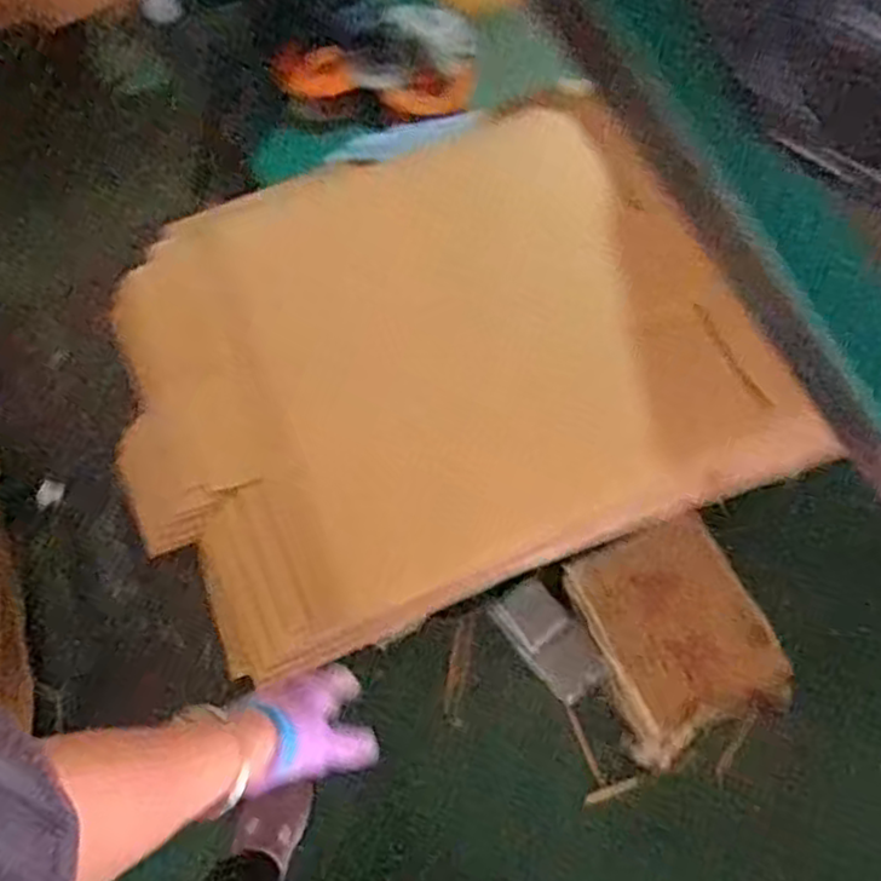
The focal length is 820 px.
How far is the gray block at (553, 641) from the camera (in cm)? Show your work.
Endpoints: (506, 590), (591, 692)
Real span ~ 19.6 cm
Span in pixels = sqrt((591 - 506)**2 + (692 - 590)**2) = 133 px
Distance from the camera = focal length * real span / span in pixels = 820 * 19.6 / 133 = 120.8 cm
